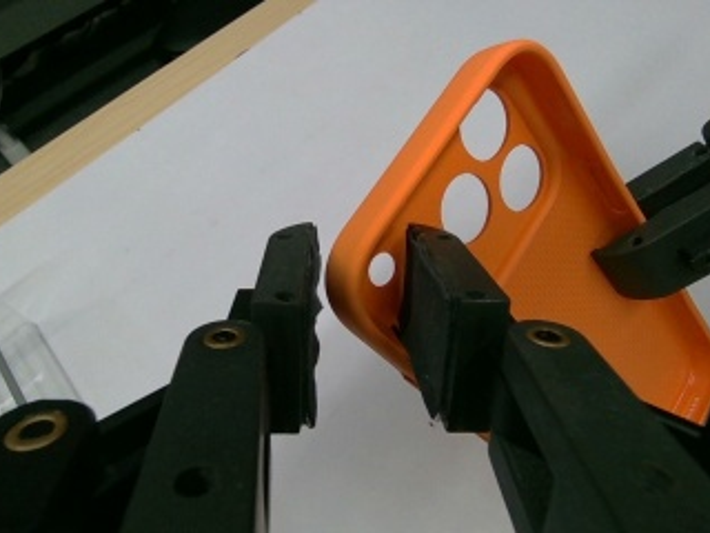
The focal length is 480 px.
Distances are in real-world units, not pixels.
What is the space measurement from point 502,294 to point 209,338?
46 millimetres

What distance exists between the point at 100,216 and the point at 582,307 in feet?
1.09

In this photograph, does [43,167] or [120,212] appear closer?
[120,212]

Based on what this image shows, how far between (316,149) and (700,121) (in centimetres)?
26.1

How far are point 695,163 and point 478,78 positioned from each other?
7.7 cm

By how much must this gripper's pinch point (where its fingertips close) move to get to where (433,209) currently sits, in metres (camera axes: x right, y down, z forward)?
(0.014, -0.015, 0.001)

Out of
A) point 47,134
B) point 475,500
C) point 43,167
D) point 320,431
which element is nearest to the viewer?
point 475,500

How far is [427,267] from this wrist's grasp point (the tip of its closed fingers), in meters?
0.03

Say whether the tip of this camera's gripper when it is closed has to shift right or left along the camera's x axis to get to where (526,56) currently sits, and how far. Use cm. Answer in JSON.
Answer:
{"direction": "right", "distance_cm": 3.4}

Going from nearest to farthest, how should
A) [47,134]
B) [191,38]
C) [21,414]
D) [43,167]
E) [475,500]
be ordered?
1. [21,414]
2. [475,500]
3. [43,167]
4. [191,38]
5. [47,134]

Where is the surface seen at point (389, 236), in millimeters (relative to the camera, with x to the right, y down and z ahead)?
(7, -6, 99)

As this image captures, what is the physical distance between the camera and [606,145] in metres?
0.33

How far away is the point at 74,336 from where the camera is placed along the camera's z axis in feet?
0.95

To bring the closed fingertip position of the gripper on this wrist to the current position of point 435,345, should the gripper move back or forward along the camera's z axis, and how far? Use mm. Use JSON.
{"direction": "back", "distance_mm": 30}

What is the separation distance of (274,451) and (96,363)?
0.12m

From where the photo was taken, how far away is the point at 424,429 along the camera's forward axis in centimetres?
23.7

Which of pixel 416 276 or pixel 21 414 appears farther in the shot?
pixel 416 276

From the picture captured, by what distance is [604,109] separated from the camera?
34.9 centimetres

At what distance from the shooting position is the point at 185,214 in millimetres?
340

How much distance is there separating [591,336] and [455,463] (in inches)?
4.20

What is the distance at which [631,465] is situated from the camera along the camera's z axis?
0.168ft

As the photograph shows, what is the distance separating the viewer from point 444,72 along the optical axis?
396mm

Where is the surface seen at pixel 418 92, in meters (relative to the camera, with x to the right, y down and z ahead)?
(0.050, -0.138, 0.386)

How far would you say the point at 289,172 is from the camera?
352mm

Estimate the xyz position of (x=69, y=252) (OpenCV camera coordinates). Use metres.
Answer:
(-0.203, -0.010, 0.332)

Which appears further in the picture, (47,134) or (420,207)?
(47,134)

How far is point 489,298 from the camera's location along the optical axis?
75 millimetres
